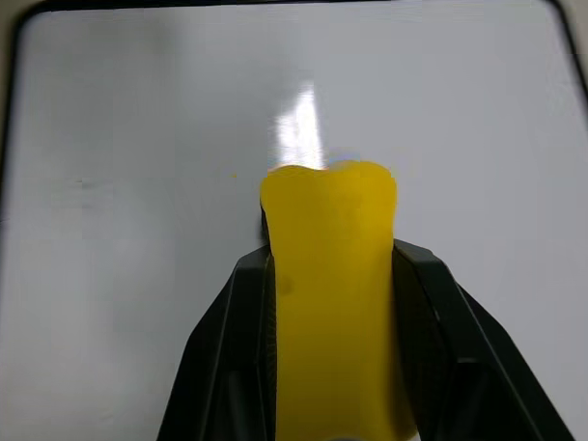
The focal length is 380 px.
distance between the yellow eraser at [329, 281] and point [323, 399]: 2.5 centimetres
camera range to the yellow eraser at [329, 281]: 8.7 centimetres
farther item, point [249, 276] vs point [133, 219]: point [133, 219]
point [323, 399] z distance from camera: 8.0 centimetres
point [306, 291] distance from viewpoint: 8.6 centimetres
